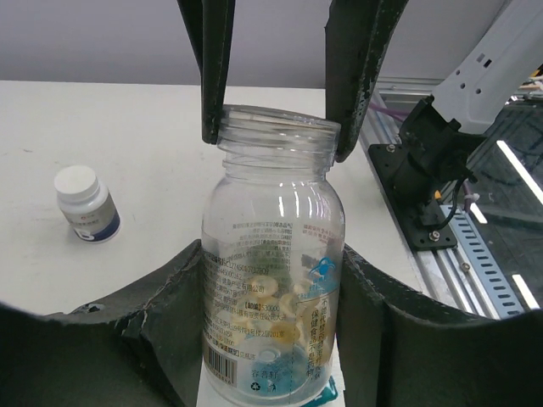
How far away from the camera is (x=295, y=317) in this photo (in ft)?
0.344

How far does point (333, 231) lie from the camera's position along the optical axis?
10.6cm

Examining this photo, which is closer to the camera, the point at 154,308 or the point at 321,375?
the point at 154,308

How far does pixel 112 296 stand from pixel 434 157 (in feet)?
1.288

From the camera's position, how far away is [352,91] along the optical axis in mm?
105

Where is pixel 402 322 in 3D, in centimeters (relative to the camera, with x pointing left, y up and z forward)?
(-2.5, -2.2, 6.4)

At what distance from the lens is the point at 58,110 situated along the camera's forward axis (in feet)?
1.679

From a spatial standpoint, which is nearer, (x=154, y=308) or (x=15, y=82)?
(x=154, y=308)

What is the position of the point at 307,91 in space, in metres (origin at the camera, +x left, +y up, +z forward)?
(-0.068, 0.219, 0.629)

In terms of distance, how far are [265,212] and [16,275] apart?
1.238 feet

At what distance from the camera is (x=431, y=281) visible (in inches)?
16.37

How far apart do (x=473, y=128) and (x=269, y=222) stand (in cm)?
36.0

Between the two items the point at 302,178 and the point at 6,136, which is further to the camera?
the point at 6,136

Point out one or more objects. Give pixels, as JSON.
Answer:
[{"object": "clear plastic bottle", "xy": [271, 220]}]

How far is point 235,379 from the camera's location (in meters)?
0.113

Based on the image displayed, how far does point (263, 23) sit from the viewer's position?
0.581 meters

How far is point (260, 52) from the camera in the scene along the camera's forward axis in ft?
2.034

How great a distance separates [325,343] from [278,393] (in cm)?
2.3
